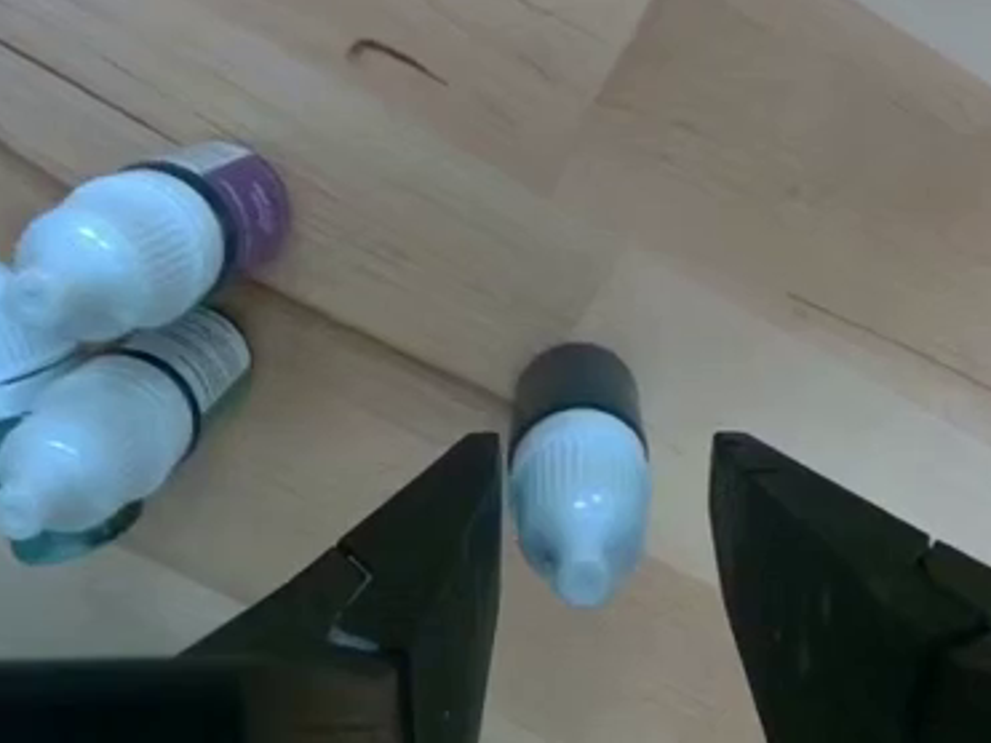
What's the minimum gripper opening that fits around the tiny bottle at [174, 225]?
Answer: About 1.7 centimetres, judging by the image.
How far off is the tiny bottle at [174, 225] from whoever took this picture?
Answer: Around 9.6 centimetres.
